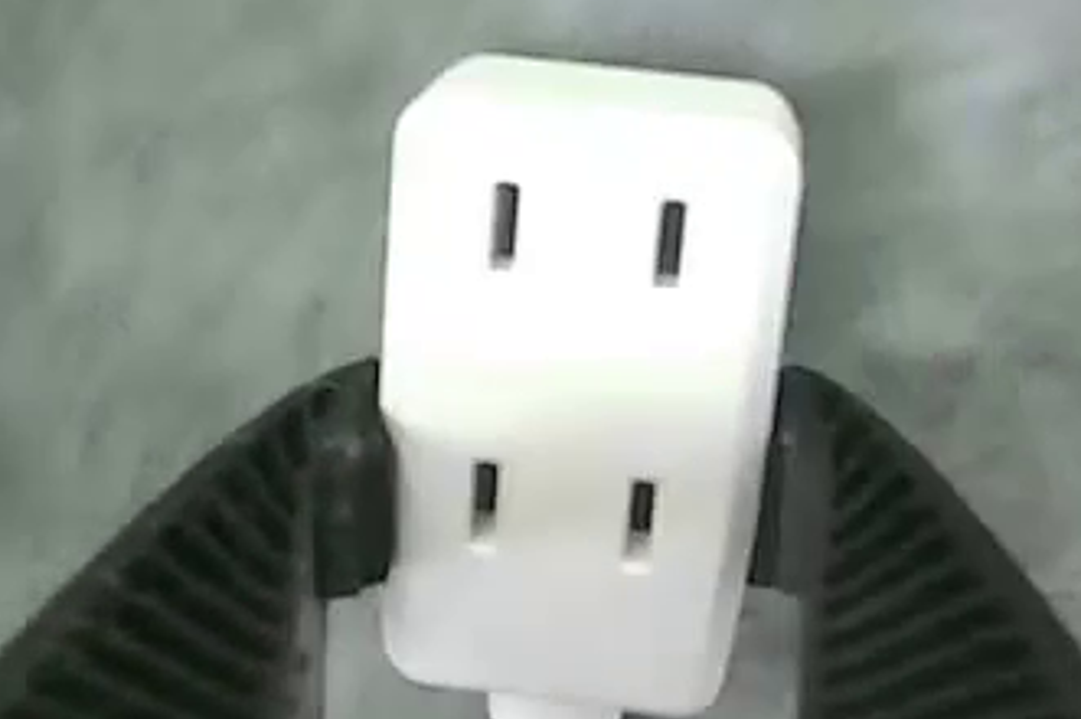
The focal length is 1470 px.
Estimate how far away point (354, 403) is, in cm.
11.9
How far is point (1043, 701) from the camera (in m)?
0.091
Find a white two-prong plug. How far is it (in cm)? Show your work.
Pixel: (589, 217)
Endpoints: (382, 386), (768, 426)
Span in the image = sqrt((768 - 382)**2 + (426 - 386)**2) = 388 px
Physical span ~ 3.1 cm
Distance from the camera = focal length * physical span / span in the image = 1470 * 3.1 / 388 = 11.7 cm
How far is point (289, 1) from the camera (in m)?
0.128
